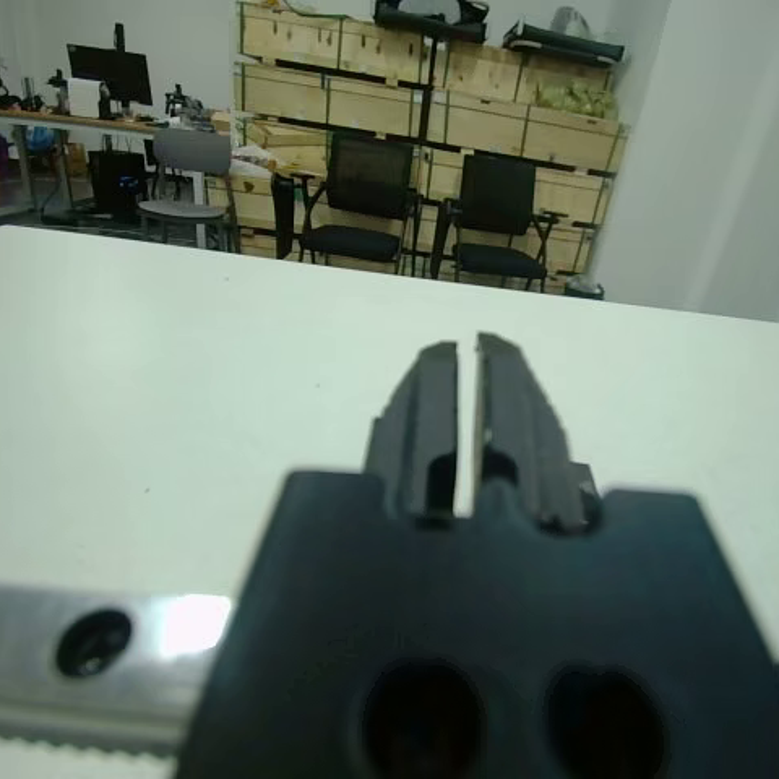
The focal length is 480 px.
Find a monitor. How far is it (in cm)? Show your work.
Pixel: (122, 68)
Endpoints: (72, 70), (148, 79)
Apparent size = sqrt((148 - 72)^2 + (79 - 70)^2) = 77 px
True size ≈ 46.0 cm
Depth = focal length * true size / apparent size = 480 * 46.0 / 77 = 286.8 cm
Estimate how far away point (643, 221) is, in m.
2.765
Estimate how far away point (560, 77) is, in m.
2.649
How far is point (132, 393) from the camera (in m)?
0.289
